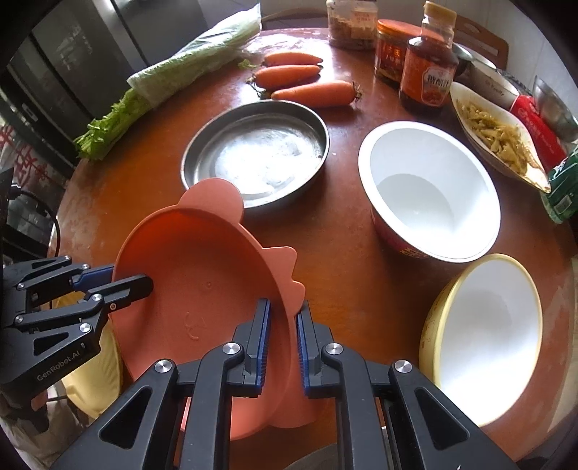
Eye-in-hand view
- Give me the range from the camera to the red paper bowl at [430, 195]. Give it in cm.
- Roughly 15.9 cm from the viewpoint.
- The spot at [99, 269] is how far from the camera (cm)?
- About 12.6 cm.
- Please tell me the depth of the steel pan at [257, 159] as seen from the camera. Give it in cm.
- 20.3 cm.
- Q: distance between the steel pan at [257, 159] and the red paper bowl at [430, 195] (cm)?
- That's roughly 16.3 cm.
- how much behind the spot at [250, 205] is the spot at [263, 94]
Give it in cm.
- Depth difference is 8.5 cm.
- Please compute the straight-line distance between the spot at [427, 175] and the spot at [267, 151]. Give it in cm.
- Close to 15.2 cm.
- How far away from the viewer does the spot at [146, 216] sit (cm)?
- Estimated at 20.2 cm.
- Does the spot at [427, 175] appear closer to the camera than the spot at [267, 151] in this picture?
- Yes
